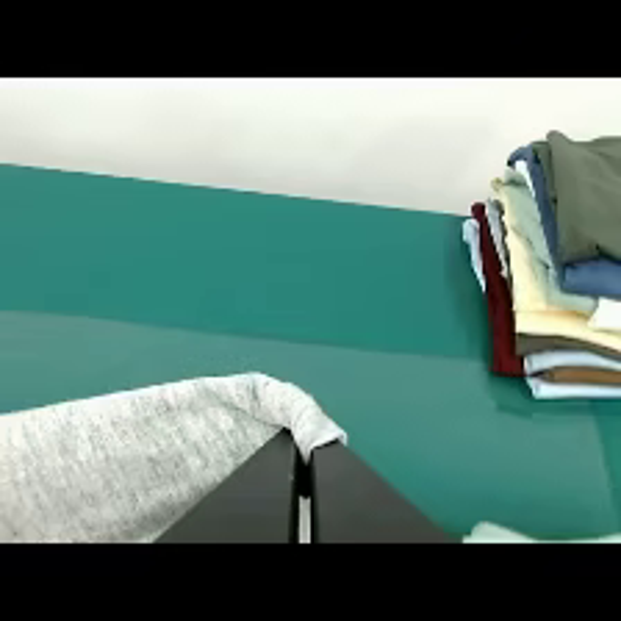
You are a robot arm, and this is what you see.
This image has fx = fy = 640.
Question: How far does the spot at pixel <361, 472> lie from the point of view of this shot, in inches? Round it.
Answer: about 5 inches

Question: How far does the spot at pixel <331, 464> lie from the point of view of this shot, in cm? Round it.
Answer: about 14 centimetres

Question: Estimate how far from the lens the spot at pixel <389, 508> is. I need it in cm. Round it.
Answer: about 12 centimetres

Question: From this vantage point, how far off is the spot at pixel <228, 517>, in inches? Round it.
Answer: about 4 inches

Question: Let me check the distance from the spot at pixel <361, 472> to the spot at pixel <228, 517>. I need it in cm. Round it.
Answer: about 4 centimetres

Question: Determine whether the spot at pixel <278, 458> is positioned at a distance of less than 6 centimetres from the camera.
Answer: nope

